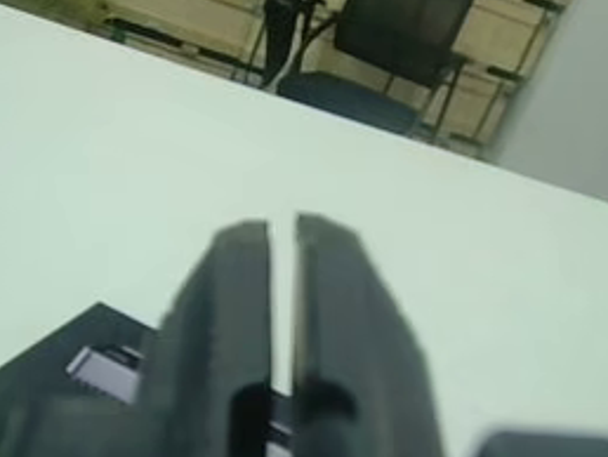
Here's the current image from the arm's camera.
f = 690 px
Is pixel (229, 5) more remote from the camera than pixel (175, 253)? Answer yes or no.
Answer: yes
Which of pixel (463, 314) and pixel (328, 43) is at the greater distance from the camera?
Answer: pixel (328, 43)
What's the z-distance of pixel (298, 15) from the camera, in centimeters? Say it as you would aloud.
Answer: two hundred thirty-two centimetres
Could you estimate how far pixel (533, 43) is from the camera, in centimeters? Say it as you would aloud.
Answer: two hundred seventy-six centimetres
Report the point-to-point distance between pixel (328, 43) and pixel (229, 5). In centimeters, please. Say it as you would aloud.
Answer: thirty-eight centimetres
Distance of pixel (248, 38) from the lens, in centimeters? Say it as you would aloud.
Answer: two hundred fifty-nine centimetres
